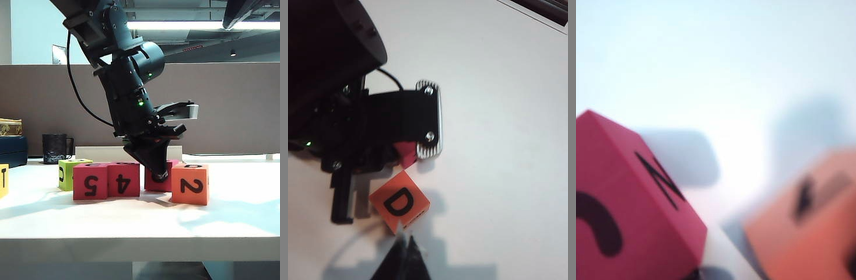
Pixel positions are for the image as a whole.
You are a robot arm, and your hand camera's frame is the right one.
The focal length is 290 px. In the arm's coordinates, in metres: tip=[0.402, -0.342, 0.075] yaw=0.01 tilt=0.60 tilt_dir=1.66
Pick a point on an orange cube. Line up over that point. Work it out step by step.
Orange cube: pixel (839, 227)
Going straight down, the gripper lands at: (695, 253)
Offset right in the picture ≈ 0.040 m
Offset up in the picture ≈ 0.020 m
Picture right, in the arm's axes = (cos(yaw), sin(yaw)) = (cos(0.01), sin(0.01)) = (1.000, 0.010)
Picture up, in the arm's axes = (-sin(yaw), cos(yaw)) = (-0.010, 1.000)
Move = offset right × picture right + offset up × picture up = 0.040 × (1.000, 0.010) + 0.020 × (-0.010, 1.000) = (0.040, 0.020) m
New position = tip + move = (0.402, -0.342) + (0.040, 0.020) = (0.442, -0.322) m
Distance to move = √(0.040² + 0.020²) = 0.045 m
Already lined up (within 0.02 m)? 0.045 ≥ 0.02, so no
